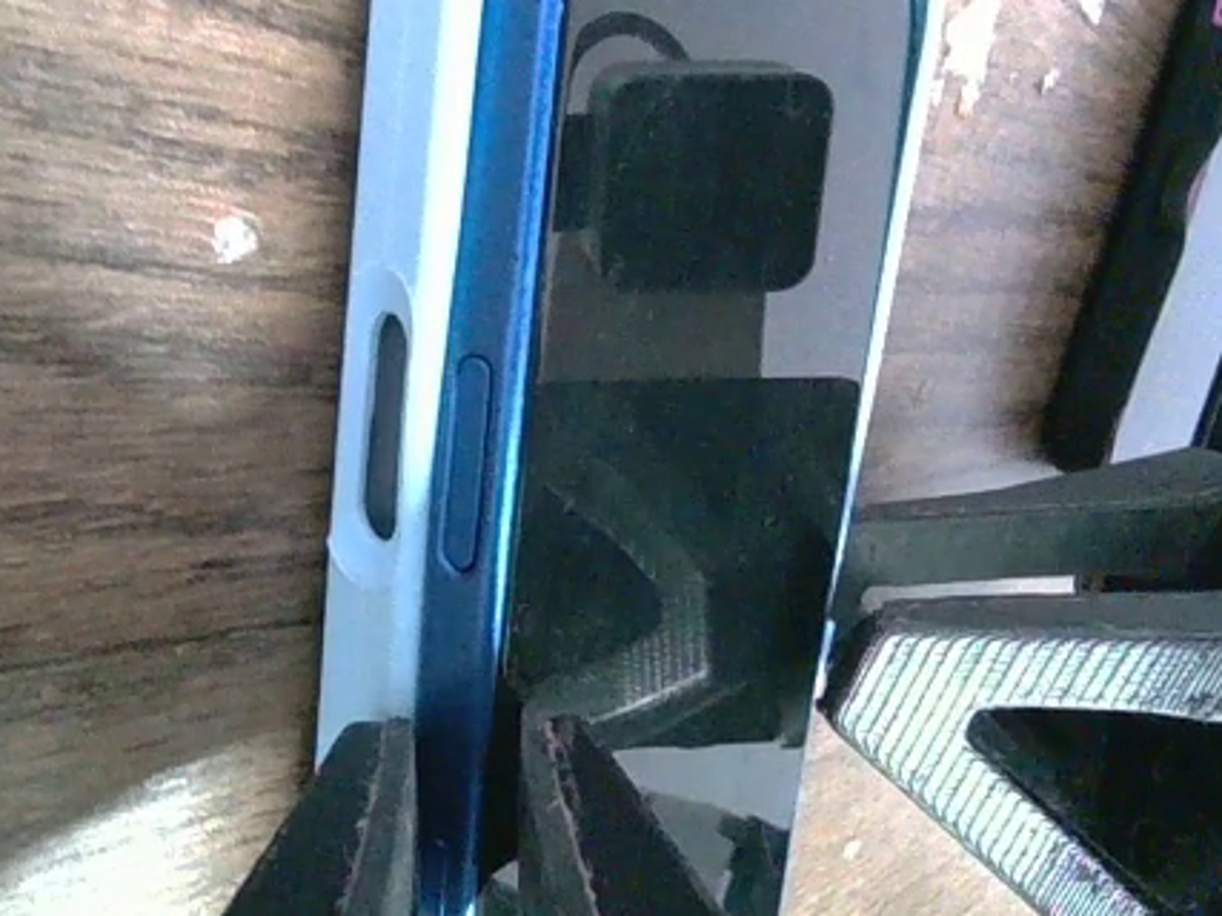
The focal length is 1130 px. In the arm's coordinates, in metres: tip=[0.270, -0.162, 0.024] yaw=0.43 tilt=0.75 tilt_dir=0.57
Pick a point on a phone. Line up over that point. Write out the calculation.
Phone: at (1203, 324)
Going straight down, the gripper lands at: (467, 785)
Gap right in the image ≈ 0.211 m
Gap up in the image ≈ -0.005 m, after correcting for the viewing angle (in raw pixels, the point is above the landing spot)
Image right, in the arm's axes = (cos(yaw), sin(yaw)) = (cos(0.43), sin(0.43)) = (0.909, 0.417)
Image up, in the arm's axes = (-sin(yaw), cos(yaw)) = (-0.417, 0.909)
Move = gap right * image right + gap up * image up = 0.211 * (0.909, 0.417) + (-0.005) * (-0.417, 0.909) = (0.194, 0.083) m
Target = tip + move = (0.270, -0.162) + (0.194, 0.083) = (0.464, -0.079) m
Length of the move = sqrt(0.194^2 + 0.083^2) = 0.211 m
Lined up before moving (within 0.02 m)? 0.211 >= 0.02, so no
